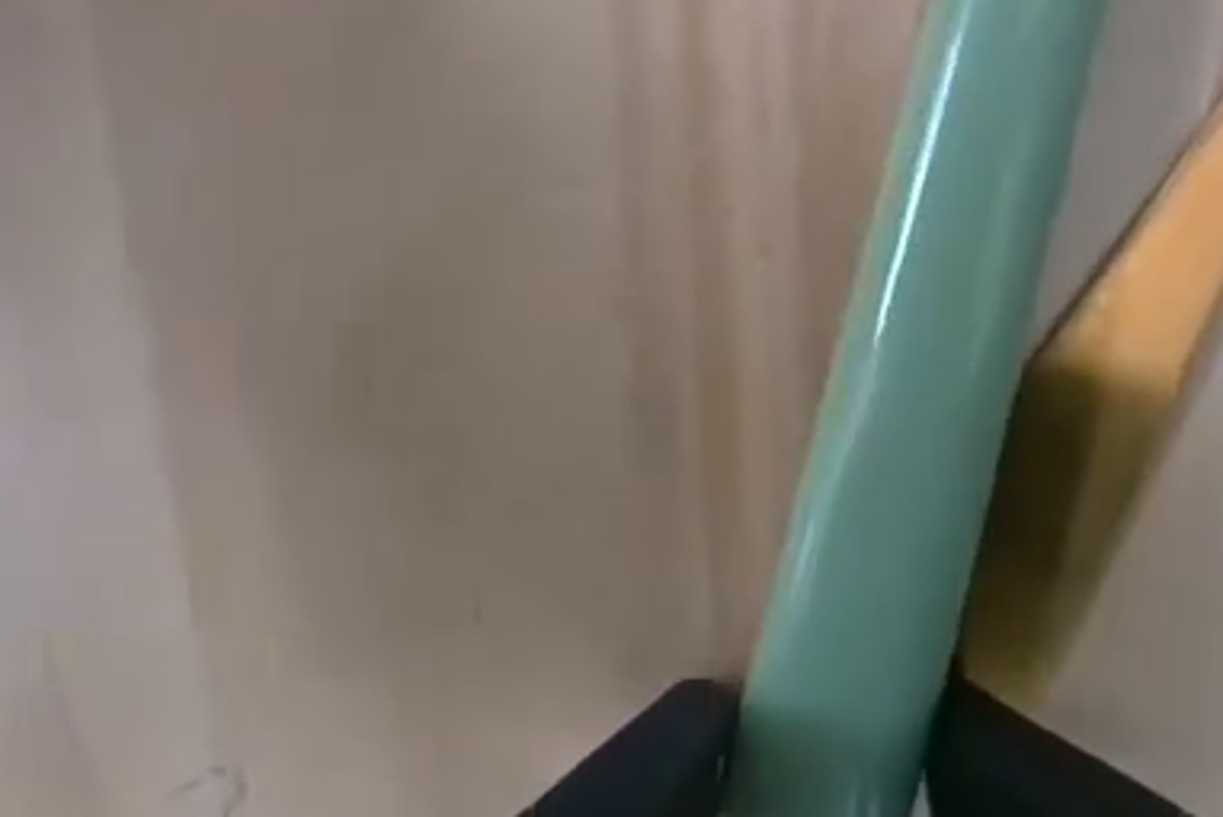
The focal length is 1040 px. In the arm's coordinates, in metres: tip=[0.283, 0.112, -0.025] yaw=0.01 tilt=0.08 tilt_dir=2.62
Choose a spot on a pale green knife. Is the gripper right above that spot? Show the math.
Pale green knife: at (917, 472)
Spot straight below the gripper: (842, 727)
Error right in the image ≈ 0.004 m
Error up in the image ≈ 0.033 m
Image right, in the arm's axes = (cos(yaw), sin(yaw)) = (cos(0.01), sin(0.01)) = (1.000, 0.010)
Image up, in the arm's axes = (-sin(yaw), cos(yaw)) = (-0.010, 1.000)
Move = error right × image right + error up × image up = 0.004 × (1.000, 0.010) + 0.033 × (-0.010, 1.000) = (0.004, 0.033) m
New position = tip + move = (0.283, 0.112) + (0.004, 0.033) = (0.287, 0.145) m
Distance to move = √(0.004² + 0.033²) = 0.033 m
Lined up (within 0.02 m)? 0.033 ≥ 0.02, so no
